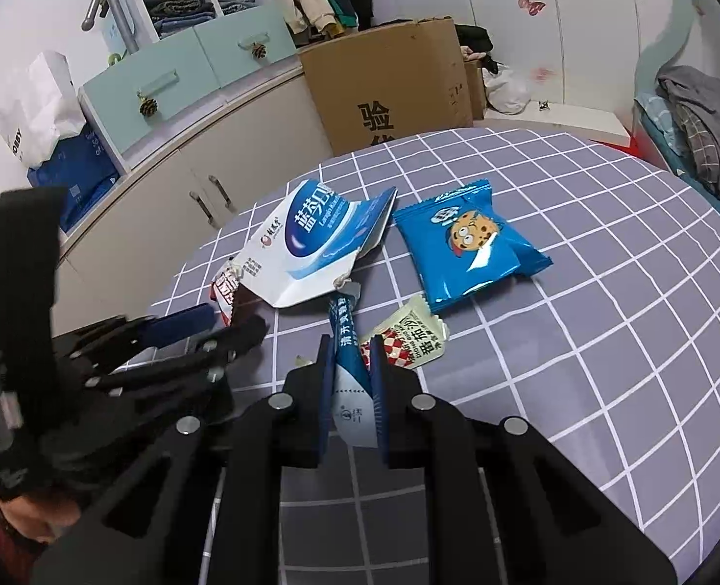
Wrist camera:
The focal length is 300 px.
am i right that the checked table at (595, 309) is further from camera than pixel (273, 304)

No

How much further away from here is pixel (461, 190) than the long blue sachet at (346, 339)? Round it. Say it as you would aloud.

Four centimetres

How far does pixel (564, 93) lie from the point of view of this shot? Round it. Say it as you would aloud.

Ninety centimetres

Relative to the camera, is pixel (532, 256) nearer than pixel (495, 79)?

Yes

Estimate how far from the lens pixel (572, 383) is. Round it. Say it as you would aloud.

Eleven centimetres

How far off is pixel (409, 316) from whoever took this picture? Round it. Say it as you would aloud.

Fifteen centimetres

Between pixel (409, 316) and pixel (461, 190), what's the distance? Round it. Say it as you would aloud.

Nine centimetres

